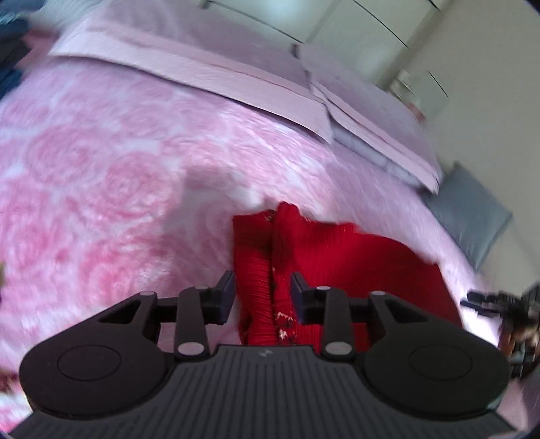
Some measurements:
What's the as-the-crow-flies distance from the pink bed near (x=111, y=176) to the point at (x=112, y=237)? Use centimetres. 8.9 centimetres.
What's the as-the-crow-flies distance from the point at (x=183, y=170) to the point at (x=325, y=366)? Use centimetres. 31.3 centimetres.
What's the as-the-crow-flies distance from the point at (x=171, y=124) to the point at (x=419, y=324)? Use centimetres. 42.9 centimetres.
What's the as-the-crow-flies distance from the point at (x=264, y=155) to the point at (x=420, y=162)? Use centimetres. 73.8 centimetres.
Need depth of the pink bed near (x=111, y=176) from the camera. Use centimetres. 24.8 centimetres.
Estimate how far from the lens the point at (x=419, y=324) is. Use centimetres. 6.5 centimetres.
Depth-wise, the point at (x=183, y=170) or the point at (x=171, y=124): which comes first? The point at (x=183, y=170).
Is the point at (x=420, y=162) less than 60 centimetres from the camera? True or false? False.
